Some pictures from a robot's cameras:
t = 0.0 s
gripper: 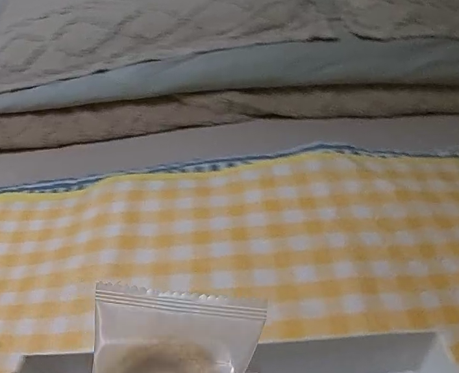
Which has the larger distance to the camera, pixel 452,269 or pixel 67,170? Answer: Pixel 67,170.
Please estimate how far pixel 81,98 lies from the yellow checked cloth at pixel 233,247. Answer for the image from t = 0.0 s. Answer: 17.1 inches.
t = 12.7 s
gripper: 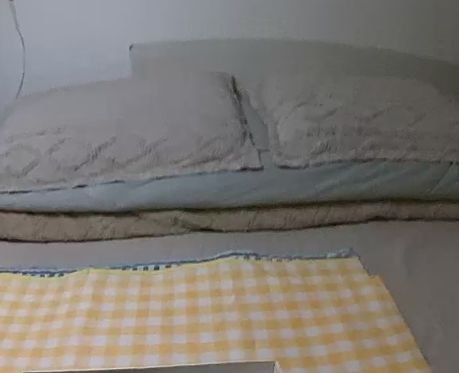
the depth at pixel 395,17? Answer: 49.7 inches.
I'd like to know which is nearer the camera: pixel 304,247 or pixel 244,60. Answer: Pixel 304,247.
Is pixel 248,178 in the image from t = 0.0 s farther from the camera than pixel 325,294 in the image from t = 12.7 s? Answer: No.
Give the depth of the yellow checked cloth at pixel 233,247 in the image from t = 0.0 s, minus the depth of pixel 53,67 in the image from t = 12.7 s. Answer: -31.8 inches.
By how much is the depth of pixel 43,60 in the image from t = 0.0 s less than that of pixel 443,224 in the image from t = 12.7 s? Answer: 9.1 inches.
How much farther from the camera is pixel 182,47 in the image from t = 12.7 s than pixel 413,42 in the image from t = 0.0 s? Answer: 22.7 inches.
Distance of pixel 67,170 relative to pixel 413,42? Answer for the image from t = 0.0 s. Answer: 25.7 inches.
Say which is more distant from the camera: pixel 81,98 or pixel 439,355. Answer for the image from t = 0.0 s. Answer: Pixel 81,98.
